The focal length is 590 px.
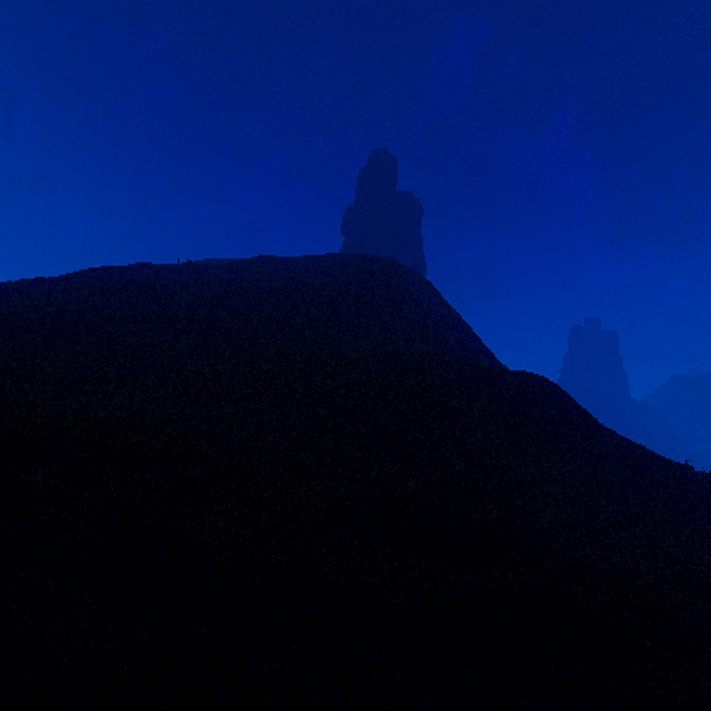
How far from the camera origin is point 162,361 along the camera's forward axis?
1070 inches

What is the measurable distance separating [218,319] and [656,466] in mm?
23132

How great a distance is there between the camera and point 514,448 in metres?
25.0

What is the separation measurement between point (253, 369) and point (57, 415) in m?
9.46

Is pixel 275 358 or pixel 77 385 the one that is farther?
pixel 275 358

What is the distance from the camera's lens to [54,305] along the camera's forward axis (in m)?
32.9

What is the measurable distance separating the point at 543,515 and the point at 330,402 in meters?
8.99

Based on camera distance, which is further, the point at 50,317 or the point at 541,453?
the point at 50,317

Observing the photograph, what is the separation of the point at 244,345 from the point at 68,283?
50.2ft

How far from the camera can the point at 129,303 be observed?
3426cm

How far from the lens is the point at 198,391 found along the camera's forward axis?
949 inches

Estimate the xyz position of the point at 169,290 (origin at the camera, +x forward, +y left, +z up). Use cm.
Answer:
(3794, 1215, 428)

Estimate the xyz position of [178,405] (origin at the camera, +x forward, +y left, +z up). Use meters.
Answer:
(21.91, 6.56, -1.83)

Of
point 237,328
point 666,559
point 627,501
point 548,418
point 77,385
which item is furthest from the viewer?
point 237,328

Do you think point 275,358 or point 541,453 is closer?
point 541,453

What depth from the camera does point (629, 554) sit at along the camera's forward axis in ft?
72.8

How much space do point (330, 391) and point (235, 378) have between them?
4376mm

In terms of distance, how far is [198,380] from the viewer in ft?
83.0

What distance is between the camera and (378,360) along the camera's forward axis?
1088 inches

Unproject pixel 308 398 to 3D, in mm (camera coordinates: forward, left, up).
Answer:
(23257, 1844, -1653)

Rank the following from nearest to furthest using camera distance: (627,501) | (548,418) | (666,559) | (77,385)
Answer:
(666,559), (77,385), (627,501), (548,418)

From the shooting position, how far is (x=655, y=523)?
24372 millimetres

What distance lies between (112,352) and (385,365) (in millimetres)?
12565
